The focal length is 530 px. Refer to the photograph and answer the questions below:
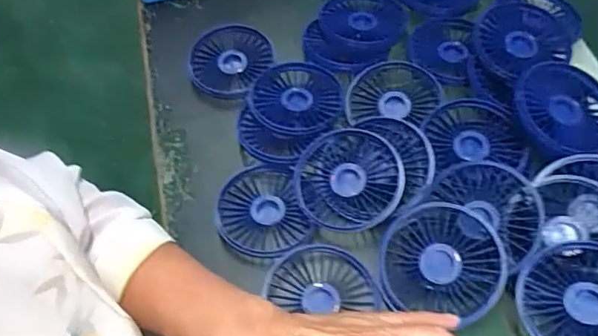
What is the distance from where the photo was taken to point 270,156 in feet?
1.537

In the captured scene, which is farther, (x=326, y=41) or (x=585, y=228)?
(x=326, y=41)

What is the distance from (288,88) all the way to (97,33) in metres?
1.365

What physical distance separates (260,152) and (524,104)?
0.225m

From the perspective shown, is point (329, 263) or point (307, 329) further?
point (329, 263)

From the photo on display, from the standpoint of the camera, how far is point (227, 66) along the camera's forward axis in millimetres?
540

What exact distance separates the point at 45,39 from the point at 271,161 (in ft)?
4.831

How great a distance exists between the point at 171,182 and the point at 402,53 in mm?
254

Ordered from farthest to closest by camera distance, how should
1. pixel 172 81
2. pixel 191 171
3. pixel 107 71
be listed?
pixel 107 71, pixel 172 81, pixel 191 171

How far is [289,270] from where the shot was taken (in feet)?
1.388

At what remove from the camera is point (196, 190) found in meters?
0.475

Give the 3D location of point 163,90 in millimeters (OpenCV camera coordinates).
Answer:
(-139, -79, 545)

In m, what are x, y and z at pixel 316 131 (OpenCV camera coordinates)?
(0.015, -0.032, 0.474)

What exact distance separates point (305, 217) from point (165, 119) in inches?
7.30

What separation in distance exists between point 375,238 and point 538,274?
0.121m

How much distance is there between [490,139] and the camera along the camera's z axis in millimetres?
463

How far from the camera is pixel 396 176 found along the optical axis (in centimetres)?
43.1

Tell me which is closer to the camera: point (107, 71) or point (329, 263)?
point (329, 263)

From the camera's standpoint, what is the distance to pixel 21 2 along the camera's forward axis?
169.7 cm

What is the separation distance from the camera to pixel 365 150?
0.458 m

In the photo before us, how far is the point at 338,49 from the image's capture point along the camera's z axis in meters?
0.523

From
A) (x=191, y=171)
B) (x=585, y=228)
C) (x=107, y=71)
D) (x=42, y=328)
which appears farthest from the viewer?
(x=107, y=71)

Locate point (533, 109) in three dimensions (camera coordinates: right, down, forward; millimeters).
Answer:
(194, -49, 445)
